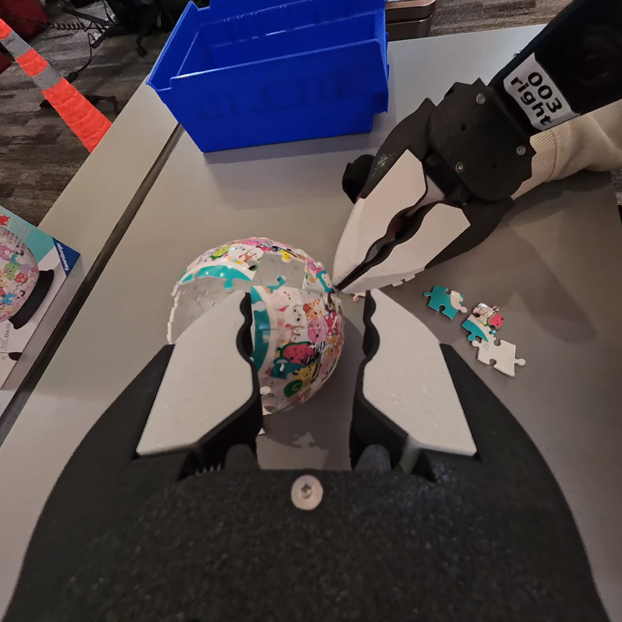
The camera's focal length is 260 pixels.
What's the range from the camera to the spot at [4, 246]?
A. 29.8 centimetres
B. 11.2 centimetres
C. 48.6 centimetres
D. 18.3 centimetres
A
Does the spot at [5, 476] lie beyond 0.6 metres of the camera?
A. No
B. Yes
A
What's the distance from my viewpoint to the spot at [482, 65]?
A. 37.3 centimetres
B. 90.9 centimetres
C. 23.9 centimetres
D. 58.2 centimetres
A
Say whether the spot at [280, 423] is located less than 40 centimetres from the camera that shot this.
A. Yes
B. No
A
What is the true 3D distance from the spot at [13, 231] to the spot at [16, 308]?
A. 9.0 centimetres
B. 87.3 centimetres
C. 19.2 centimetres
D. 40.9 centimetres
A
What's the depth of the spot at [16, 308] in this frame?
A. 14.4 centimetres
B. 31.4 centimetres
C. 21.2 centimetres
B
